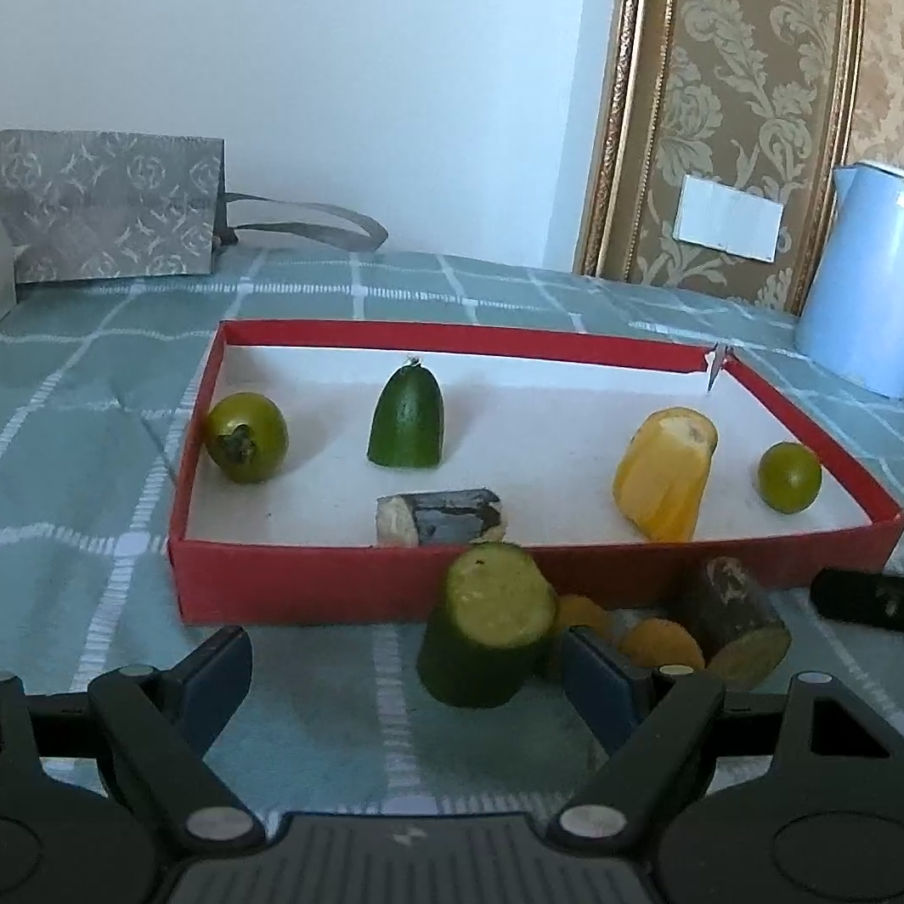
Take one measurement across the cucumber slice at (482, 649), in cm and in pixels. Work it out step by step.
True size ≈ 4.8 cm
Edges: (462, 706), (519, 548)
Size in pixels = √((519 - 462)² + (706 - 548)²) = 168 px
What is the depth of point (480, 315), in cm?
49.2
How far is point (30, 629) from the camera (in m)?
0.176
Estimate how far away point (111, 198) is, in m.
0.443
